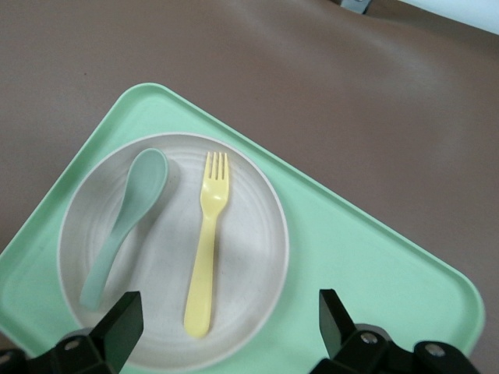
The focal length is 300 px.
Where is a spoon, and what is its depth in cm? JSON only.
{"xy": [125, 226], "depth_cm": 25.2}
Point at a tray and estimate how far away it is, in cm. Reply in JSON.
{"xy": [351, 266], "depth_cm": 25.9}
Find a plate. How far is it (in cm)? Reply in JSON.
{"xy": [249, 226], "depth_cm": 26.5}
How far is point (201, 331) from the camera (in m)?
0.248
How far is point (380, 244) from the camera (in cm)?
26.1
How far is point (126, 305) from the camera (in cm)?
13.4
